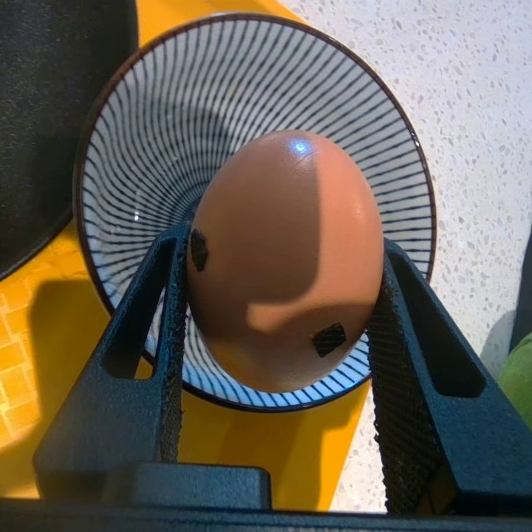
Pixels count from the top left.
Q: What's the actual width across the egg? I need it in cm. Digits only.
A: 4.0
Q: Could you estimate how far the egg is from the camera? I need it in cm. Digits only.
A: 8.9
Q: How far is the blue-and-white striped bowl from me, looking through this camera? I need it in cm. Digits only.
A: 15.6
